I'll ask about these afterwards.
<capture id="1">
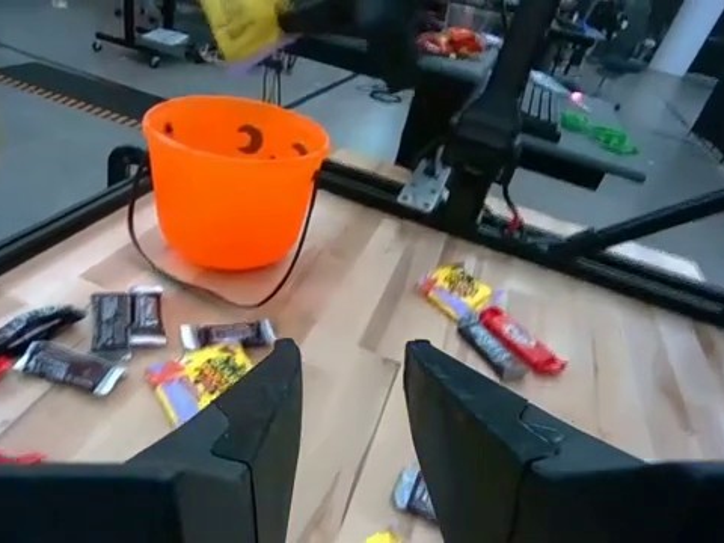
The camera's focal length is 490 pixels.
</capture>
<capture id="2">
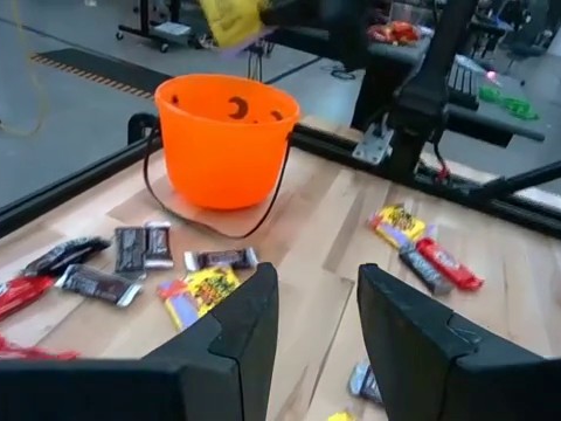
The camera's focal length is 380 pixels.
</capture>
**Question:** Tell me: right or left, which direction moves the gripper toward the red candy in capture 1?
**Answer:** right

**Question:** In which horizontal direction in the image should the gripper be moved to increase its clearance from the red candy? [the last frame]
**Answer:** left

